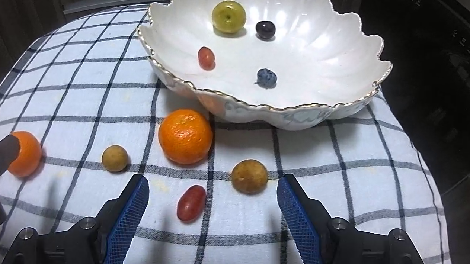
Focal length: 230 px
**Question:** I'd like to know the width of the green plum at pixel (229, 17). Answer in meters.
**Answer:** ~0.047 m

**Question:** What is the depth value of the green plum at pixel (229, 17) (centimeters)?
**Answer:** ~28.9 cm

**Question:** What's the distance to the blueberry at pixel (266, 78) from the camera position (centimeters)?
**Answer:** ~23.5 cm

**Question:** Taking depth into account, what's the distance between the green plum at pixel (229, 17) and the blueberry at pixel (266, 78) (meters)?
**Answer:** ~0.113 m

